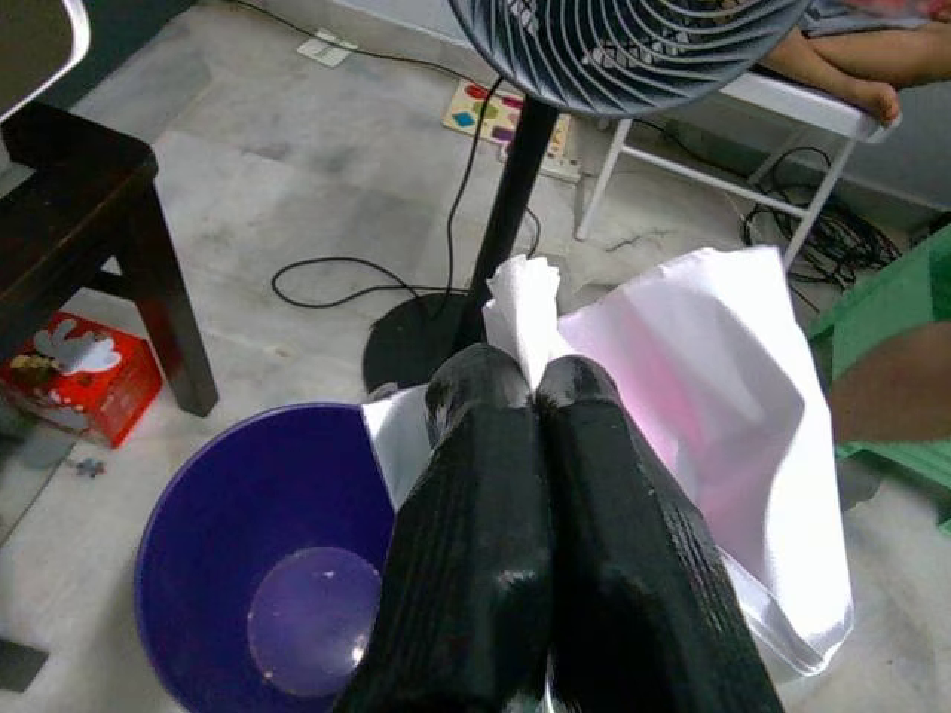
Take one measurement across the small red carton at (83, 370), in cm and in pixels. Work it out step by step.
Real span ~ 14.2 cm
Opposite edges: (56, 425), (105, 327)
Span in the image = sqrt((105 - 56)**2 + (425 - 327)**2) = 110 px
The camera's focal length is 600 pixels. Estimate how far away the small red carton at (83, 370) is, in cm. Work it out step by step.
Depth = focal length * real span / span in the image = 600 * 14.2 / 110 = 77.5 cm
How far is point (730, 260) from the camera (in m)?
0.117
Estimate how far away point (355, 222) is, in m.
1.079
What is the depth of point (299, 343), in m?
0.929
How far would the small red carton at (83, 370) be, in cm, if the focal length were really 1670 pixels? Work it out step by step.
Depth = focal length * real span / span in the image = 1670 * 14.2 / 110 = 215.6 cm
